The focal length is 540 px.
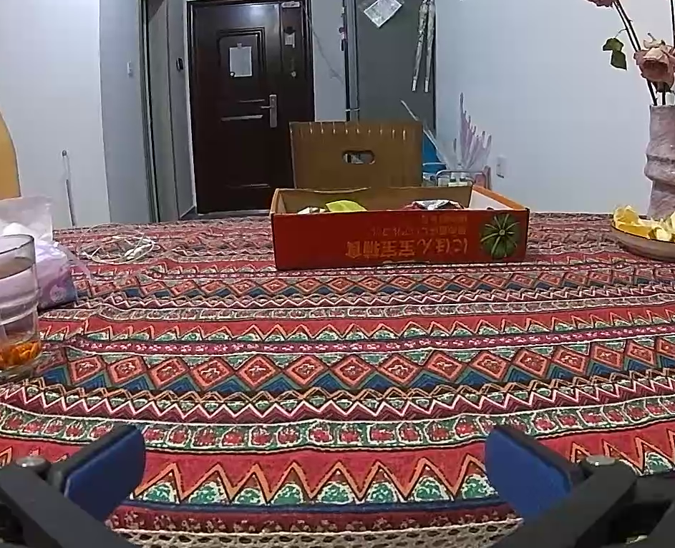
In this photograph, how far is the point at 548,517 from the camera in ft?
0.243

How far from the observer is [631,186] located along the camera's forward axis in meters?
1.232

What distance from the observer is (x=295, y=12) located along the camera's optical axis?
183.39 inches

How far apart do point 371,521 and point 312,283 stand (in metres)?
0.380

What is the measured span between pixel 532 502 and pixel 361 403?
25.1 cm

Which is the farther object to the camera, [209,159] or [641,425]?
[209,159]

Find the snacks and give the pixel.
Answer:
(346, 205)

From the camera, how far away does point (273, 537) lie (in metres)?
0.240

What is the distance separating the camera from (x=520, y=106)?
6.396ft

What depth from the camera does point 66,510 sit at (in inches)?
2.79

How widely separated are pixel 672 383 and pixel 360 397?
0.247m

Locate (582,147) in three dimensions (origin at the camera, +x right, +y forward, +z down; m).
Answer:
(0.751, 1.491, -0.394)

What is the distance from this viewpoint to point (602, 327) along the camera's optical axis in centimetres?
46.4

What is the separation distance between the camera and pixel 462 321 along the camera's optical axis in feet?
1.608

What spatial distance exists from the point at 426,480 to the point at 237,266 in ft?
1.491

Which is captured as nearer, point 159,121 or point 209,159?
point 159,121

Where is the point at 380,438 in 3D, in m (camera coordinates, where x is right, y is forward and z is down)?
(0.026, 0.313, 0.100)

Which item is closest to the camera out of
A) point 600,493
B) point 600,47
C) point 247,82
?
point 600,493
